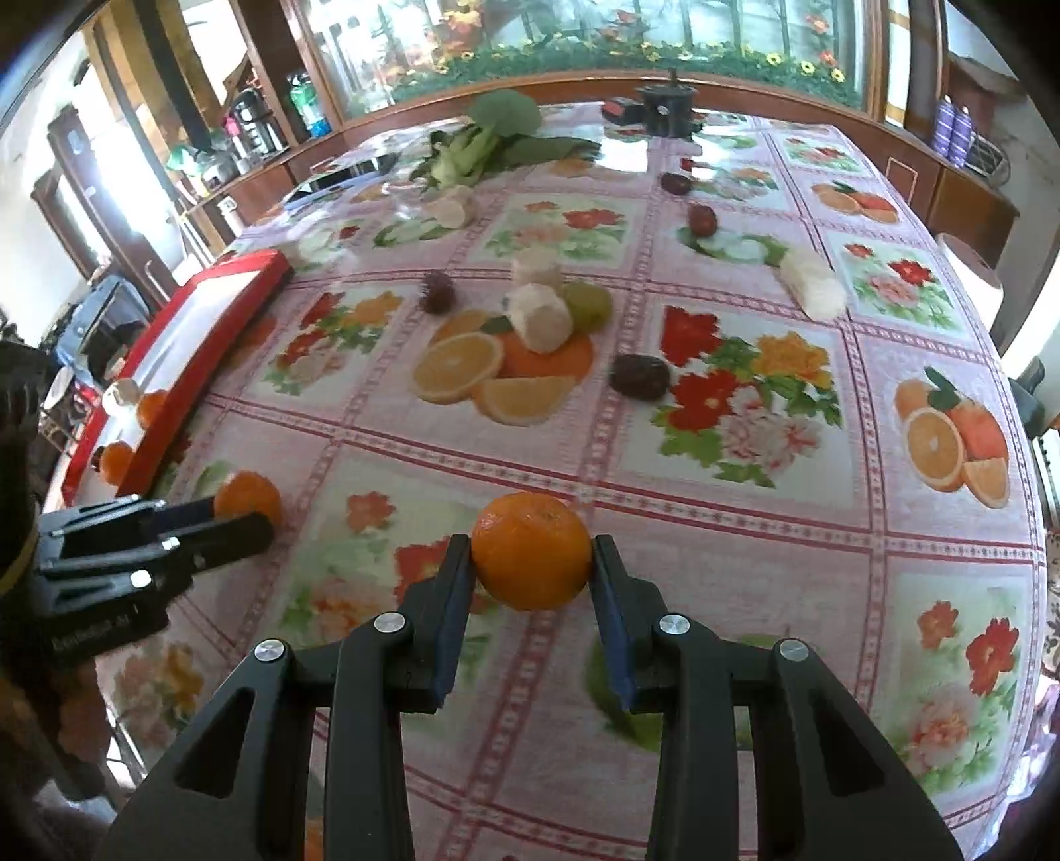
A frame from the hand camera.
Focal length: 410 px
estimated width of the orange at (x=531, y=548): 34 millimetres.
